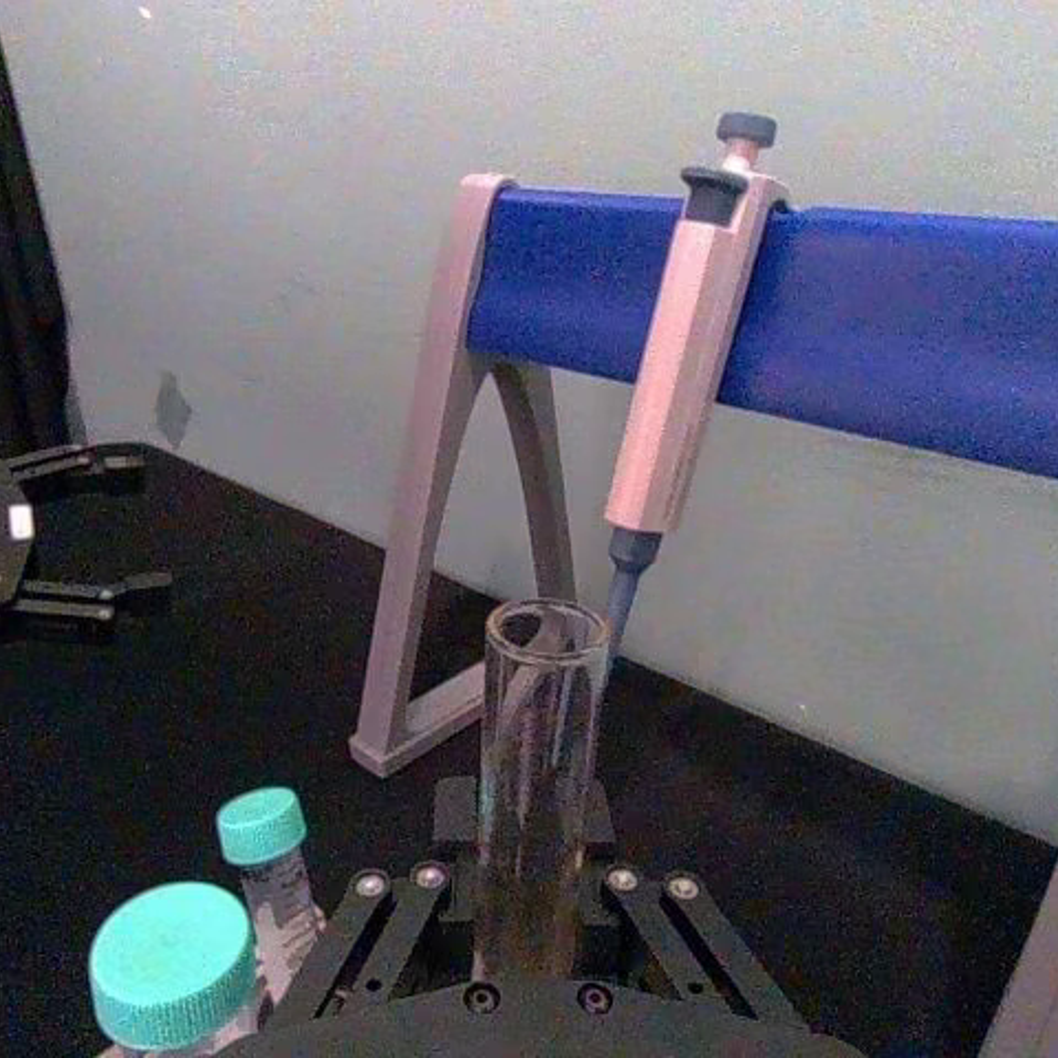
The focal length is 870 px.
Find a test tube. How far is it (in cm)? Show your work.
Position in the image: (173, 953)
Endpoints: (89, 969), (252, 969)
Apparent size = 252 − 89 = 163 px
Real size ≈ 3.4 cm
Distance = focal length × real size ÷ apparent size = 870 × 3.4 ÷ 163 = 18.1 cm
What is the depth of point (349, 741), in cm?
45.4
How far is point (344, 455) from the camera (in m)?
0.674
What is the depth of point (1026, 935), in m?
0.344
